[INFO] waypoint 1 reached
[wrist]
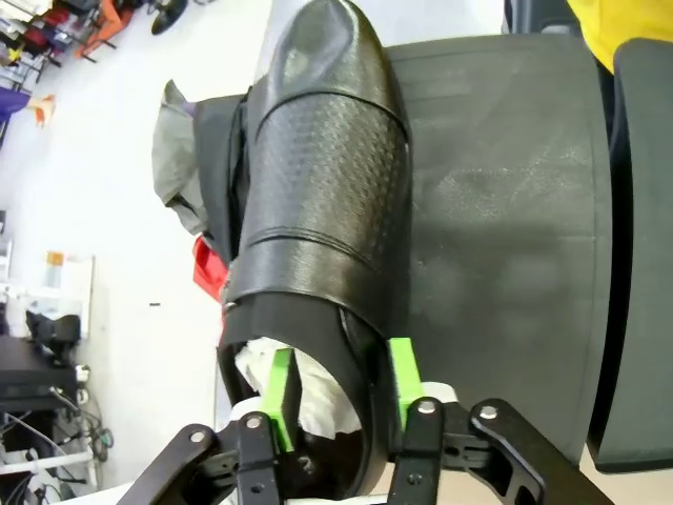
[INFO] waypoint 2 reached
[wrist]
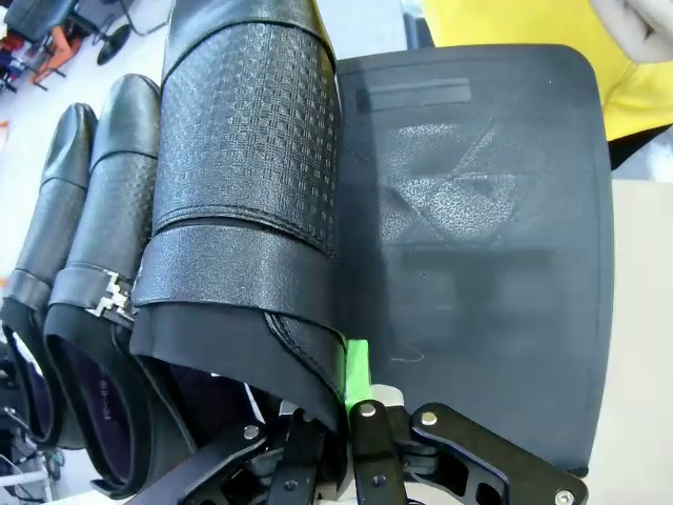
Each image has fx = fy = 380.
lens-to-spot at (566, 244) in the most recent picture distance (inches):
6.9
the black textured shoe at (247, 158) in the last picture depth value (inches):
4.0
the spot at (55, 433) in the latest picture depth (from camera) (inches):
7.9
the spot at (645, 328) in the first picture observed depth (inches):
6.2
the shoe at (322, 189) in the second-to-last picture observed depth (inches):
5.9
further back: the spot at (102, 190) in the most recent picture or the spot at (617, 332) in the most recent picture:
spot at (617, 332) in the most recent picture
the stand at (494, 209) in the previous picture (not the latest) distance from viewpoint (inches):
7.4
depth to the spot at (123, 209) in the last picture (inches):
7.3
